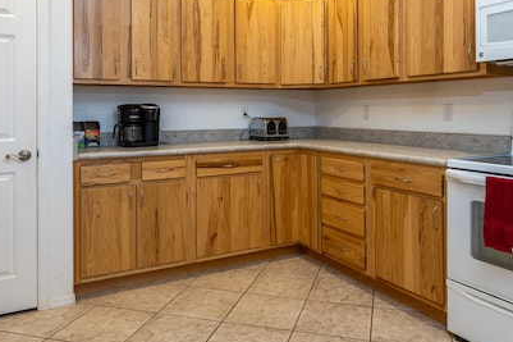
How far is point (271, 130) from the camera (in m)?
3.889
